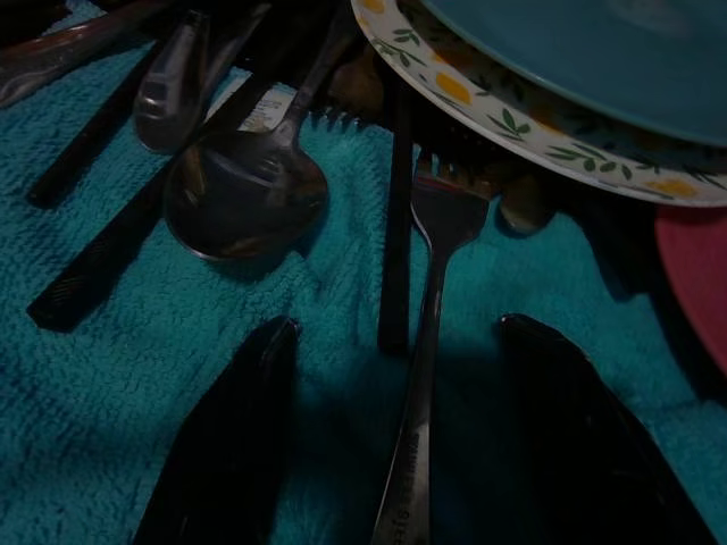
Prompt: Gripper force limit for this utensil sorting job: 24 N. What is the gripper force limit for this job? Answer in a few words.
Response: 24 N

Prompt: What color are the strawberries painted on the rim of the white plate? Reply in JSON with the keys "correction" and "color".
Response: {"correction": "The rim shows yellow-orange fruit shapes with green leaves, not strawberries.", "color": "yellow-orange"}

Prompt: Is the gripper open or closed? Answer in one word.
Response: Open

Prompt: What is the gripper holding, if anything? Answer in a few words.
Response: Nothing

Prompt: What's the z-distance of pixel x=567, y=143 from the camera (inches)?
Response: 5.5

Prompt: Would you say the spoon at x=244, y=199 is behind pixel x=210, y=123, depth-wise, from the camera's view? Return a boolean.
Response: false

